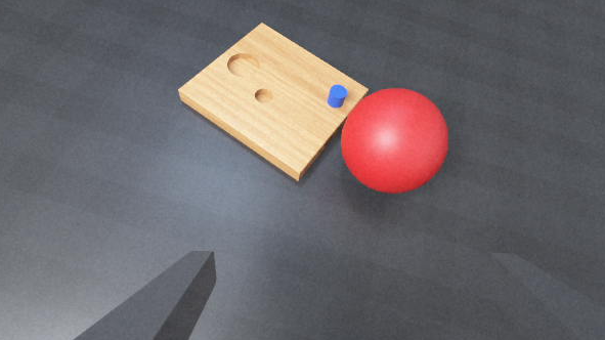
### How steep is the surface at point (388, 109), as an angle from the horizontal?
~23 degrees

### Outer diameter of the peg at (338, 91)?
~1.1 centimetres

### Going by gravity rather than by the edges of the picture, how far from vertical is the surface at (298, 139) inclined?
~90 degrees

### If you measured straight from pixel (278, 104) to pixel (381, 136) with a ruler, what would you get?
~7.5 centimetres

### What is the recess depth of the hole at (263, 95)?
~0.6 centimetres

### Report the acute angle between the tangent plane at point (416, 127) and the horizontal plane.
~19 degrees

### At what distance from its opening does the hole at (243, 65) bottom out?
~0.5 centimetres

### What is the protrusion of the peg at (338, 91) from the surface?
~1.0 centimetres

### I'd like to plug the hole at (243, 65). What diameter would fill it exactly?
~2.1 centimetres

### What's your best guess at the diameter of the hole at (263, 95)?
~1.1 centimetres

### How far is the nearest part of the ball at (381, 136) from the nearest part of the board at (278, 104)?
~0.9 centimetres

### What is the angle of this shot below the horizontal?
~62 degrees

